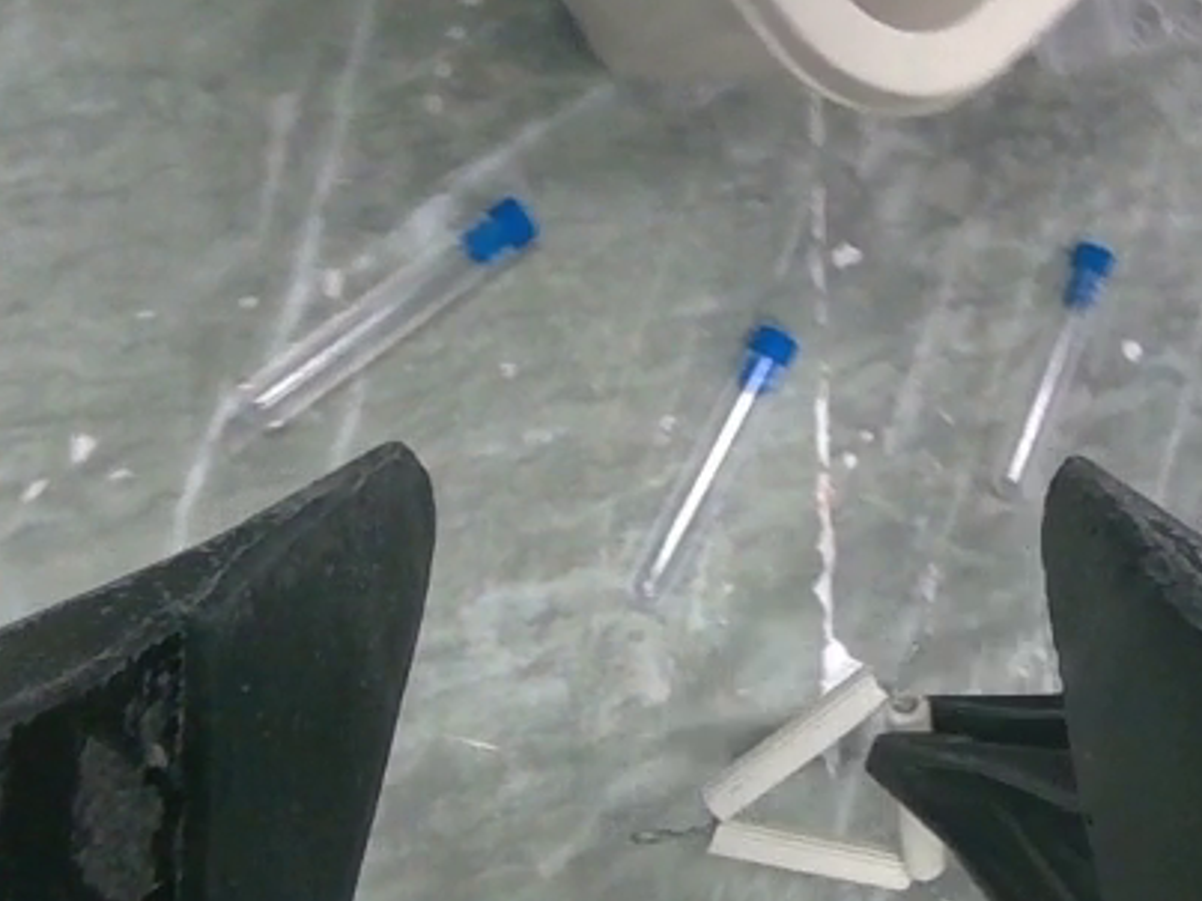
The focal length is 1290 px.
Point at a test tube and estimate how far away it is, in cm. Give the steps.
Location: (425, 290)
Edges: (240, 419), (526, 215)
Span in the image = √((526 − 240)² + (419 − 215)²) = 351 px
Actual span ≈ 8.5 cm
Distance from the camera = focal length × actual span / span in the image = 1290 × 8.5 / 351 = 31.2 cm
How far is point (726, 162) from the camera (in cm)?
36.5
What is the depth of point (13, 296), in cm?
28.7
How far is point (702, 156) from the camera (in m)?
0.362
